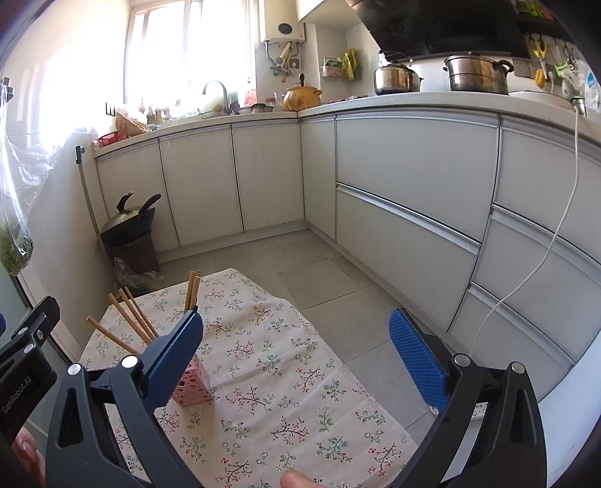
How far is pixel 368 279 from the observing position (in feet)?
3.420

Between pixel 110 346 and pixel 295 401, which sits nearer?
pixel 295 401

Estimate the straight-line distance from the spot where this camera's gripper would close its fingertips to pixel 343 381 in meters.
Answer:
0.304

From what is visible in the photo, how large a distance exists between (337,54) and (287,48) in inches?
15.74

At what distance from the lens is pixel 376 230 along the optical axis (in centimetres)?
86.0

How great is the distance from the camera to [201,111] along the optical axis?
4.304 ft

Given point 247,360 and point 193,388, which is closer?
point 193,388

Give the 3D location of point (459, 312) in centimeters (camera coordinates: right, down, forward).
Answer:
(48.2, 19.0, 53.9)

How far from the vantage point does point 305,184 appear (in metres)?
1.360

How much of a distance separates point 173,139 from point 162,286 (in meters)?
0.759

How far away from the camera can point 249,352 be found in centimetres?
42.2

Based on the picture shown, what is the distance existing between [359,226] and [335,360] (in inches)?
26.51

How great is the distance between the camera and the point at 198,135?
40.61 inches

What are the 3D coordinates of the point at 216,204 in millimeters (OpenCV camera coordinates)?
(-451, -247, 1239)

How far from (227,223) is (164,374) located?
1.314 m

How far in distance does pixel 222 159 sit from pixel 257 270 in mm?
623

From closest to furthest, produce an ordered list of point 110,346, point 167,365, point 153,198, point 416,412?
point 167,365
point 110,346
point 416,412
point 153,198

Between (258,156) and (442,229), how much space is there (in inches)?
39.80

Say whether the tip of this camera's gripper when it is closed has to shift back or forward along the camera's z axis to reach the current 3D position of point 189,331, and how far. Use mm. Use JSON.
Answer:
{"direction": "back", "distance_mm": 37}

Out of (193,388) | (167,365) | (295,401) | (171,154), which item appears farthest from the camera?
(171,154)

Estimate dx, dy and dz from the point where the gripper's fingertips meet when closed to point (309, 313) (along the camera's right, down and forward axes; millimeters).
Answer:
(50, 217, 749)

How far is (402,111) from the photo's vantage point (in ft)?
1.847

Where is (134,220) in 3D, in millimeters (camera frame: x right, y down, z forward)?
(-697, -121, 816)

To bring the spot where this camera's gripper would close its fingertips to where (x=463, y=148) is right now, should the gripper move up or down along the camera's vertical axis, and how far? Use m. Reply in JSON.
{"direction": "up", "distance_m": 0.283}

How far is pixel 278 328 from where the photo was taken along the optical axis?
0.477 meters

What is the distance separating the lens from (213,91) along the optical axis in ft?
4.033

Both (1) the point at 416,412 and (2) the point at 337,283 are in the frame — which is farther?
(2) the point at 337,283
